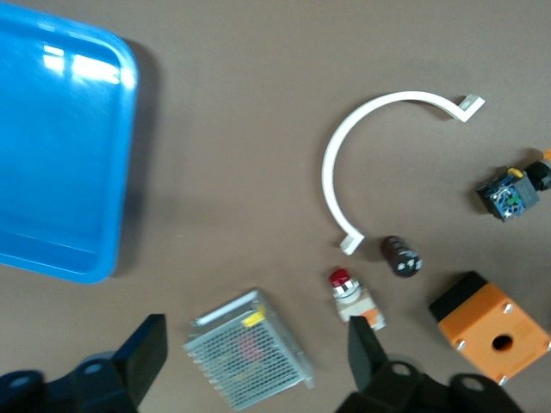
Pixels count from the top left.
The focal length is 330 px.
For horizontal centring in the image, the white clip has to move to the left.
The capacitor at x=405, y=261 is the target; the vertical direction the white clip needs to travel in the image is down.
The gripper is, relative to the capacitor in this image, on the left.
